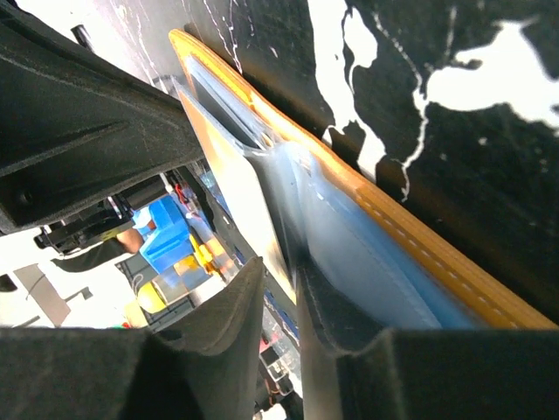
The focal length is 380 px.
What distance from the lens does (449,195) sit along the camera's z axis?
0.062 meters

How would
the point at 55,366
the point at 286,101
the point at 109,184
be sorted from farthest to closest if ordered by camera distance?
the point at 109,184
the point at 286,101
the point at 55,366

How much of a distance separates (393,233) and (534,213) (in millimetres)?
32

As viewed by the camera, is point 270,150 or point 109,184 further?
point 109,184

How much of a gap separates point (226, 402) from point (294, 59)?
67 millimetres

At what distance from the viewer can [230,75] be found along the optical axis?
0.114 metres

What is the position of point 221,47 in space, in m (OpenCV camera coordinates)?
(-0.017, -0.048, 0.113)

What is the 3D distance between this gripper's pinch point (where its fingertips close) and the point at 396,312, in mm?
67

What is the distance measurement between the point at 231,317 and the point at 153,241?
773 millimetres

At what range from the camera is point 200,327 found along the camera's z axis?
0.078 metres

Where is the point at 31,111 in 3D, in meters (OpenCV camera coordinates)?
(-0.082, -0.032, 0.125)

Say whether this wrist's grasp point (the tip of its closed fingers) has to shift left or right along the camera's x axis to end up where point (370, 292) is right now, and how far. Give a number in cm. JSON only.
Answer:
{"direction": "right", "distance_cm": 2.3}

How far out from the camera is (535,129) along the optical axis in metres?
0.043

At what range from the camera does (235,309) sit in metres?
0.089

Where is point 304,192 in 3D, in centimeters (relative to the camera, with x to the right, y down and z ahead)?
(0.7, -0.5, 10.9)

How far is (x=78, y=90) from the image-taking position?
0.415 feet

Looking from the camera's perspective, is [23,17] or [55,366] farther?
[23,17]

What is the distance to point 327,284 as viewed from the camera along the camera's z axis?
10.8cm

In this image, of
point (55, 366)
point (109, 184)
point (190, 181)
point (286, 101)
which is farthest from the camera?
point (190, 181)

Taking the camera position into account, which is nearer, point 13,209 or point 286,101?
point 286,101

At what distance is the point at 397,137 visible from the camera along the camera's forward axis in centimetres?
6.5

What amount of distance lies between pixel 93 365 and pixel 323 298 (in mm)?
71

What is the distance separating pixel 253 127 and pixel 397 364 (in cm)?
9.2

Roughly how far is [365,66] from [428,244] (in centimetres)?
3.4

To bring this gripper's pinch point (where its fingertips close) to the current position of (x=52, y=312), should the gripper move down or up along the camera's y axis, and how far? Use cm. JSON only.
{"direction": "down", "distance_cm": 24.1}

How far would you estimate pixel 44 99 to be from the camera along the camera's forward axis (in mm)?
124

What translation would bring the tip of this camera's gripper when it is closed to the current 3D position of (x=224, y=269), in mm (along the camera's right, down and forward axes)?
(-89, 77, 468)
